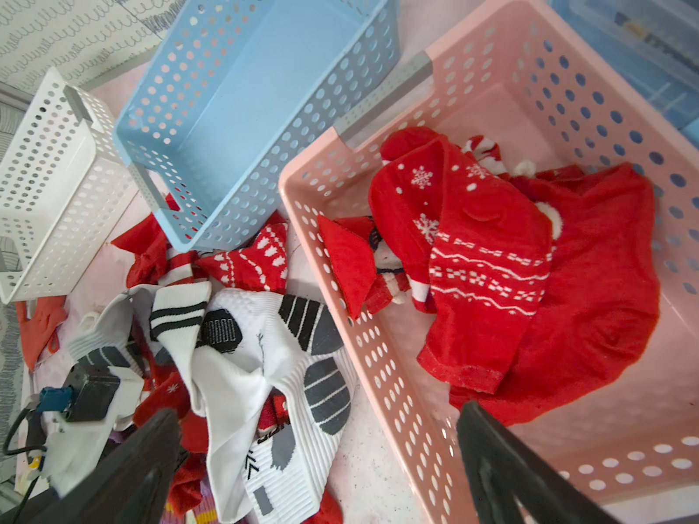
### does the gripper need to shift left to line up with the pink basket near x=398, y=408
no

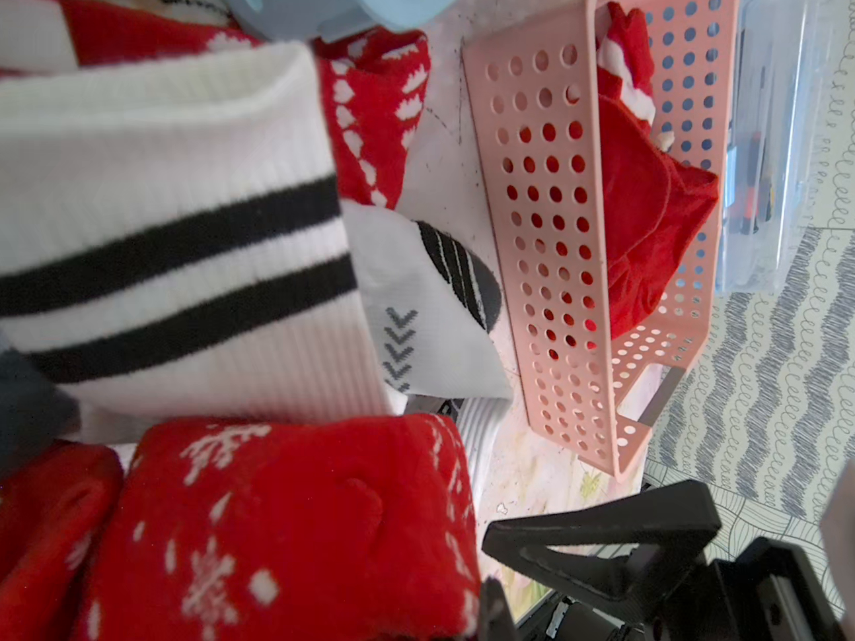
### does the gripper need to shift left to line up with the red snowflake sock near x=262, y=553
yes

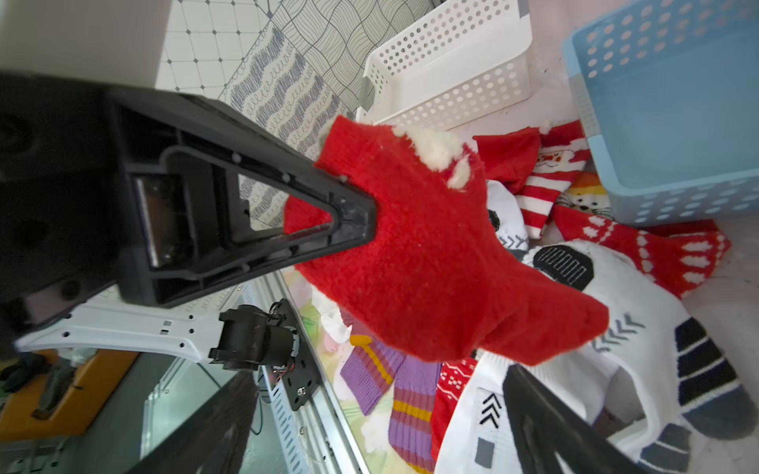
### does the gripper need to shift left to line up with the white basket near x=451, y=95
no

